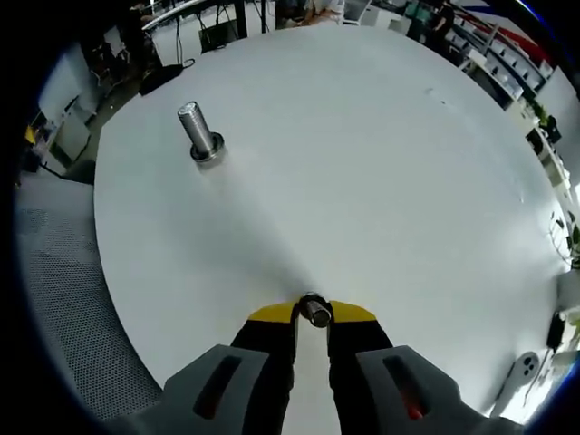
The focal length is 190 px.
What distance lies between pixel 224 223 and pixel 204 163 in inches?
2.81

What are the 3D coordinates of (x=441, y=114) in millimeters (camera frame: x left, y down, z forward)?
(-240, -181, 233)

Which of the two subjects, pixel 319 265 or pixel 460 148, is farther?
pixel 460 148

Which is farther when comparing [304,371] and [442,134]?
[442,134]

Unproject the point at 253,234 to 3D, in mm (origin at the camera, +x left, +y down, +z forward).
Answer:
(40, 12, 148)

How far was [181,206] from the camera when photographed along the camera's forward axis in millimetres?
153

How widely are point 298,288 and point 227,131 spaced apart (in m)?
0.175

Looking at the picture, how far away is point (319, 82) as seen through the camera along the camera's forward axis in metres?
0.227

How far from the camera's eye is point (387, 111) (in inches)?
8.37

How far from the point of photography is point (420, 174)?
0.179 meters

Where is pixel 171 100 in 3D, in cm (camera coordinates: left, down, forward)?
(21.7, -19.5, 21.3)

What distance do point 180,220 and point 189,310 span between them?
0.260 ft

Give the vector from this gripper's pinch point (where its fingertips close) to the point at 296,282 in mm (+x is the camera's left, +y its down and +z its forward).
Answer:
(17, -8, 10)

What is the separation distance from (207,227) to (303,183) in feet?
0.297

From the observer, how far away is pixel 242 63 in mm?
249

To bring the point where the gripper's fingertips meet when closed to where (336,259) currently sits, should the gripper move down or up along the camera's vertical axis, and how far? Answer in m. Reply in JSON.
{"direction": "up", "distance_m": 0.024}

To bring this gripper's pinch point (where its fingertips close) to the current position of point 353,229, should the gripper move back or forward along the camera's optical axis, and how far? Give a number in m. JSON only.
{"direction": "forward", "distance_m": 0.026}

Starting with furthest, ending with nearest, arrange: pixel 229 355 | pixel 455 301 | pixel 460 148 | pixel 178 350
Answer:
pixel 460 148 > pixel 455 301 > pixel 178 350 > pixel 229 355

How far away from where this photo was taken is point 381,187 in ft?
0.555

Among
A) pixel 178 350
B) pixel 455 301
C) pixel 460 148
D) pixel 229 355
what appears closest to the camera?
pixel 229 355

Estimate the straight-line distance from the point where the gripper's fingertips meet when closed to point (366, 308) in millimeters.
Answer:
40

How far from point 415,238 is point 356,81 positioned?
250 millimetres

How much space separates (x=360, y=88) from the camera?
22.9 cm

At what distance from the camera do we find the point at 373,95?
225 mm

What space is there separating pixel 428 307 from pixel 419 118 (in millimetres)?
250

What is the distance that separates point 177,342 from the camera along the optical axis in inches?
4.38

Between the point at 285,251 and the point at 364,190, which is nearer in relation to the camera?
the point at 285,251
